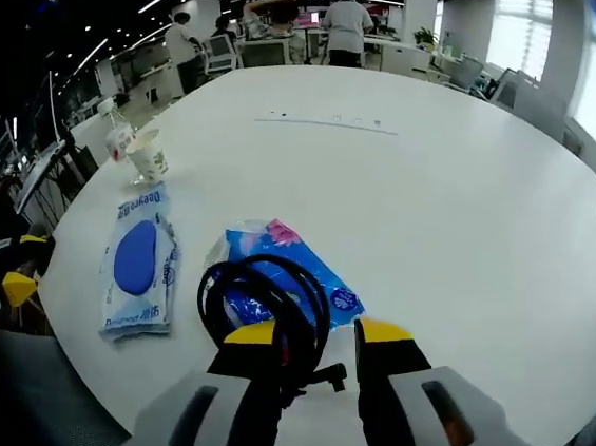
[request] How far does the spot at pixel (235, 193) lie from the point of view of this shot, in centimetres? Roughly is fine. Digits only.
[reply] 29
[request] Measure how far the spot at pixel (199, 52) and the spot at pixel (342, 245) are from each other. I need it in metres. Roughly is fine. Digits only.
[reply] 3.67
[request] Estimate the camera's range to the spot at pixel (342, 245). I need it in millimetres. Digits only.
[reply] 228
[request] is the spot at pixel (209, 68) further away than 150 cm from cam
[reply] yes
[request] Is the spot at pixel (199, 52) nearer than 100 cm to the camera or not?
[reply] no
